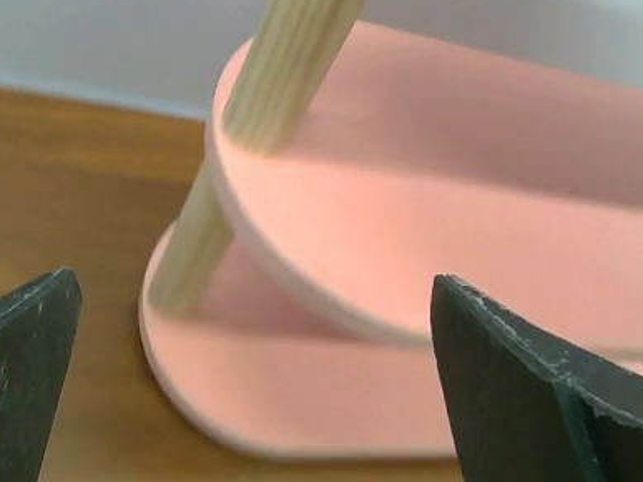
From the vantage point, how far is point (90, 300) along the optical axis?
1.323 feet

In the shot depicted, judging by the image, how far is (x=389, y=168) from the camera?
0.285 m

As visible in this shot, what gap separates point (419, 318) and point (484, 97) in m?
0.149

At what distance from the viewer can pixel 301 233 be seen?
0.247m

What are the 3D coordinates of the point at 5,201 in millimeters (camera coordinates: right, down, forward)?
(-207, -25, 413)

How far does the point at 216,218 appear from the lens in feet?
0.993

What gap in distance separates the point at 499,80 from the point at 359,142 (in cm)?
11.6

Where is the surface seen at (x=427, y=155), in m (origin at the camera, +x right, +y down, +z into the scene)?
(0.049, -0.040, 0.300)

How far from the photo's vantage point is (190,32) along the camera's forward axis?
1.483ft

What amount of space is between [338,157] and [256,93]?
0.168 feet

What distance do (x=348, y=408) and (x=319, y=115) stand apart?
0.642 feet

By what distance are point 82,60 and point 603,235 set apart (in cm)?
36.4

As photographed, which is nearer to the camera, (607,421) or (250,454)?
(607,421)

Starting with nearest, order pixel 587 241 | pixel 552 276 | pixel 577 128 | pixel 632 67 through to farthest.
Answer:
pixel 552 276 → pixel 587 241 → pixel 577 128 → pixel 632 67

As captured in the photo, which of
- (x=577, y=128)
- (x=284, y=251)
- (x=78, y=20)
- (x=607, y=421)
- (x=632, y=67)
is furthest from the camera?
(x=632, y=67)

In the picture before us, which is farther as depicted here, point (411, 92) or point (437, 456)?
point (437, 456)

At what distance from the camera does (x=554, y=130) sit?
0.352 metres

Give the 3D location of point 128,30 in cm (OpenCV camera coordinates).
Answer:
(-13.7, -14.9, 44.2)

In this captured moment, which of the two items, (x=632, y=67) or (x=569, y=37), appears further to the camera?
(x=632, y=67)

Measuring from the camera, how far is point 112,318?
402 millimetres

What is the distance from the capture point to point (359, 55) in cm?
31.8

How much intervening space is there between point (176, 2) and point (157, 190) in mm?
134

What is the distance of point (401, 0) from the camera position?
0.460 m
